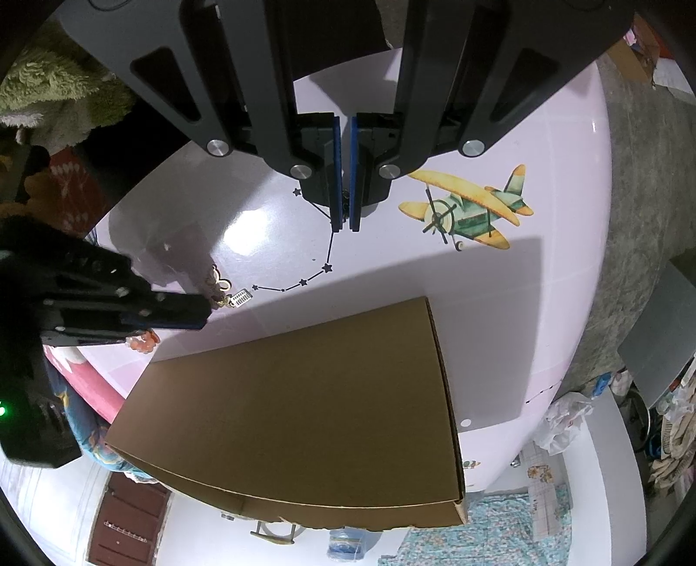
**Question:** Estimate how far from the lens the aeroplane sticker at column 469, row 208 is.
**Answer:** Close to 120 millimeters.

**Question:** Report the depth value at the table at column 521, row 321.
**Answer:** 157 millimeters from the camera.

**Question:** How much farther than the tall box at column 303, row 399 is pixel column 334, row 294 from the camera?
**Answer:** The gap is 37 millimeters.

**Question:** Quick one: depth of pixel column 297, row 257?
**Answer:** 147 millimeters or so.

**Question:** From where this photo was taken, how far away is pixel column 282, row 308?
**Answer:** 169 millimeters from the camera.

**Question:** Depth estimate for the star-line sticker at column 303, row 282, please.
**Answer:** 156 millimeters from the camera.

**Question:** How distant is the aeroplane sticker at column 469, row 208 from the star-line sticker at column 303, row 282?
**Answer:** 101 millimeters or so.

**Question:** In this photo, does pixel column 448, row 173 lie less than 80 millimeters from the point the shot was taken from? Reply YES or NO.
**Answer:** NO

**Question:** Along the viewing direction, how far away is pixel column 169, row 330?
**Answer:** Depth: 198 millimeters.

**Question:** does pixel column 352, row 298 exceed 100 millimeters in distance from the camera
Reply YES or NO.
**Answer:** YES

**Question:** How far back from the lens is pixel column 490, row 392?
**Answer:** Looks like 206 millimeters.

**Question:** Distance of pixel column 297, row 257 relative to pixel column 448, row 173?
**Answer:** About 91 millimeters apart.

